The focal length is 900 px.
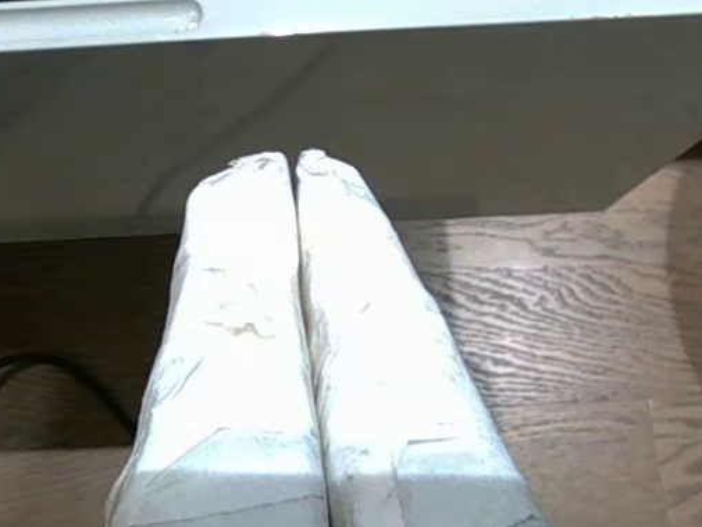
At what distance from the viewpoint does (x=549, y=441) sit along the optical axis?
83.5cm

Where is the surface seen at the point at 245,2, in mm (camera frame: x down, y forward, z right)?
(-84, 284, -35)

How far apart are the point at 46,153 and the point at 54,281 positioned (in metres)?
0.495

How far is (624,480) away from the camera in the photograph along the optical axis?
0.834m

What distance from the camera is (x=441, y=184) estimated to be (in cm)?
45.3

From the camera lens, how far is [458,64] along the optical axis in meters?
0.320

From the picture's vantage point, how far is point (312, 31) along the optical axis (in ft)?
0.934

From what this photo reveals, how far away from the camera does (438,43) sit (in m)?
0.303

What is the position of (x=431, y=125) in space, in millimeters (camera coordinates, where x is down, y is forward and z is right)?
(-57, 375, 31)

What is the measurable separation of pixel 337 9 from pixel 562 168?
19.7 cm

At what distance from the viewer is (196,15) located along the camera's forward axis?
28.1cm

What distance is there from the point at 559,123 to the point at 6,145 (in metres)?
0.228

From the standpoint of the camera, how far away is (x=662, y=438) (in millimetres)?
846

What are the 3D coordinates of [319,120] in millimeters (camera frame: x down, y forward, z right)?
(-57, 357, -14)

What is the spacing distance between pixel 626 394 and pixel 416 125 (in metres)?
0.554

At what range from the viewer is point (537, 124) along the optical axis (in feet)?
1.269
